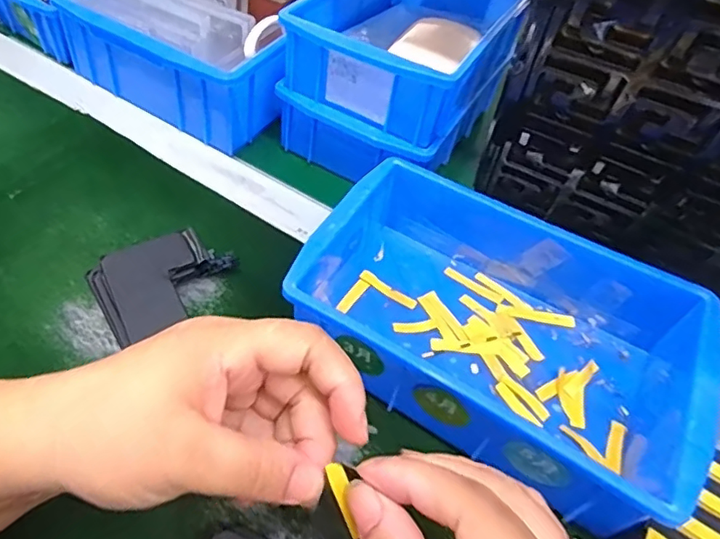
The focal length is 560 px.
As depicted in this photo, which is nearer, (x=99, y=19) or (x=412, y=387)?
(x=412, y=387)

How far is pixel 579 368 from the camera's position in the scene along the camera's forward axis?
0.352 meters

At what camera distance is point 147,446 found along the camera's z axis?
185 mm

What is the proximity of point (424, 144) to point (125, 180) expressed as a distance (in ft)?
0.732

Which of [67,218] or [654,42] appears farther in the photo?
[67,218]

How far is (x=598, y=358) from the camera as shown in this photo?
363 millimetres

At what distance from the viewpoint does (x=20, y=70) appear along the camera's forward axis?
1.563 feet

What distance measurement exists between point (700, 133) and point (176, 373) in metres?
0.272

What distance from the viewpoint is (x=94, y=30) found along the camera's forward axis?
0.399 meters

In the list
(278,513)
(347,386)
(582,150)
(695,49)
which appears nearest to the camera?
(347,386)

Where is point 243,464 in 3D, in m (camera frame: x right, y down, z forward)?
(-0.041, 0.065, 0.195)

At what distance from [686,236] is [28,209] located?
17.08 inches

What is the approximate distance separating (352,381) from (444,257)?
0.658 feet

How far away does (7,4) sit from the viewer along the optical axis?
478 millimetres

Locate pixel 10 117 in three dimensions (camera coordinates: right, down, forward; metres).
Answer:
(-0.303, -0.131, 0.430)

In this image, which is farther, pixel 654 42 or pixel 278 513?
pixel 278 513

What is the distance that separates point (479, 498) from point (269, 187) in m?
0.292

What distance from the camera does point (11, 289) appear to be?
1.090 ft

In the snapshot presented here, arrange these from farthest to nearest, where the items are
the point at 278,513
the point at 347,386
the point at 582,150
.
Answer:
the point at 582,150, the point at 278,513, the point at 347,386

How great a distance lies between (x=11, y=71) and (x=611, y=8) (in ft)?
1.635

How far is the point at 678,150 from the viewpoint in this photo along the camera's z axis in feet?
1.021

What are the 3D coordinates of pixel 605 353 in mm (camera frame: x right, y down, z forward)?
(141, 46, 366)

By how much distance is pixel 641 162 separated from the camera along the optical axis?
0.332 meters
